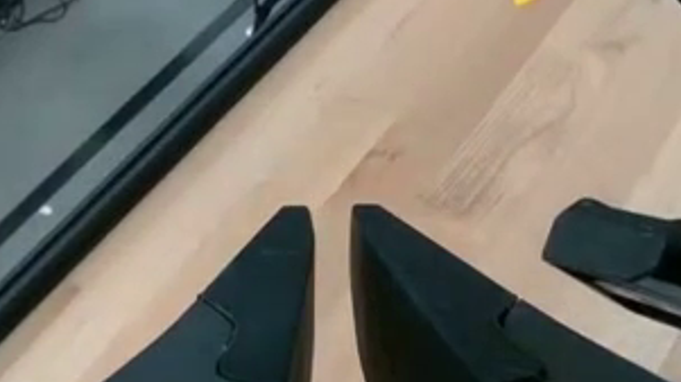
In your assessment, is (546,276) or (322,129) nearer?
(546,276)

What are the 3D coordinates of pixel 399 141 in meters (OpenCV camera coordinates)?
(0.034, -0.031, 0.450)

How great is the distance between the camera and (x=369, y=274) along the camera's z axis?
93 mm

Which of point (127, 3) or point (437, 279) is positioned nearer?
point (437, 279)

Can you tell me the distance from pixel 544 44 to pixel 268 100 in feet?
0.598

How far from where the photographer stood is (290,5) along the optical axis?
53.4 cm

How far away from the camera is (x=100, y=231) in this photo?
458 millimetres

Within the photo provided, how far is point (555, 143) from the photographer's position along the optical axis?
421mm

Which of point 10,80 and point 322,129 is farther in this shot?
point 10,80

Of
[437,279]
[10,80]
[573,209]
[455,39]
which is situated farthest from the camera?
[10,80]

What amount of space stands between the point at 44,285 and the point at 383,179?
217 millimetres

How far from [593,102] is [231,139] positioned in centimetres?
22.4

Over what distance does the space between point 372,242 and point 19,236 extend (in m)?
1.830

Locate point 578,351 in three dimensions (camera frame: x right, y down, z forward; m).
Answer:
(0.020, 0.014, 0.068)

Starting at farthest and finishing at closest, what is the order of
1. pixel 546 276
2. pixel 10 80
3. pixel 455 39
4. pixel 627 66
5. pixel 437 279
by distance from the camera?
pixel 10 80 → pixel 455 39 → pixel 627 66 → pixel 546 276 → pixel 437 279

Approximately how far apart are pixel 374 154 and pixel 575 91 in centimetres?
12.2

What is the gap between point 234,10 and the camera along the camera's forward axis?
2.085 metres

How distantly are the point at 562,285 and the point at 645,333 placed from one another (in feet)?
0.133

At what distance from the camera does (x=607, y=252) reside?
0.646ft

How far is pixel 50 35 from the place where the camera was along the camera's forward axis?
2281 mm

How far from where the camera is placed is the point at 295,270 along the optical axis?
8.3 centimetres

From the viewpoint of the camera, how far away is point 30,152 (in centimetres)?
192.7

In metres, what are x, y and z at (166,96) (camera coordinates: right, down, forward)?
(-0.470, -0.256, 1.926)
